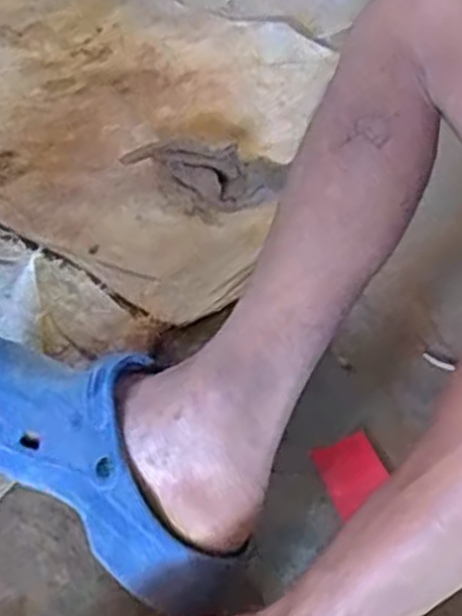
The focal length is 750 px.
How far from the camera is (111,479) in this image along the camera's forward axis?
1.649 ft

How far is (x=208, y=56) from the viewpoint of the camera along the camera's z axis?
3.105 feet

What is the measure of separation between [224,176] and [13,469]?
37.3 centimetres

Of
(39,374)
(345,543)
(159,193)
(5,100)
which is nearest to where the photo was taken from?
(345,543)

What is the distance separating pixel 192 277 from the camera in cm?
72.9

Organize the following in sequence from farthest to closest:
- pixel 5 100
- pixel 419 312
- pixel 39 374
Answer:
pixel 5 100 → pixel 419 312 → pixel 39 374

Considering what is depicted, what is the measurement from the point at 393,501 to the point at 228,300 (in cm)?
34.0

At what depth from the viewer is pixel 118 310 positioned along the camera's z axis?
701mm

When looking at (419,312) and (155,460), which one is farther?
(419,312)

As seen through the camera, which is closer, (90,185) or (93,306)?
(93,306)

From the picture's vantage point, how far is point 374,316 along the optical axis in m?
0.67

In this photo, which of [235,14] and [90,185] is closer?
[90,185]

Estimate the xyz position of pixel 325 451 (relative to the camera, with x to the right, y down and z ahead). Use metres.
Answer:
(0.073, 0.108, 0.590)

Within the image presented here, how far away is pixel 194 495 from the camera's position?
0.50 metres

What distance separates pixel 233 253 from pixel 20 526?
0.994 ft

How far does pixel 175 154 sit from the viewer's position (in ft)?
2.60

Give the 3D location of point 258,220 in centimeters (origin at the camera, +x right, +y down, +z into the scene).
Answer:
(2.8, -9.0, 76.8)

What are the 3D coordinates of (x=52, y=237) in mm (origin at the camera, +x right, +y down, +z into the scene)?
(-181, -74, 784)

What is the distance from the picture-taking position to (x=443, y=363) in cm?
62.4

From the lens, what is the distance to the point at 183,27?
1.01 meters

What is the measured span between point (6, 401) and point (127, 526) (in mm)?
126

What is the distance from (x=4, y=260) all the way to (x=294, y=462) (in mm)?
371

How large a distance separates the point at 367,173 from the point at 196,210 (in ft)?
0.90
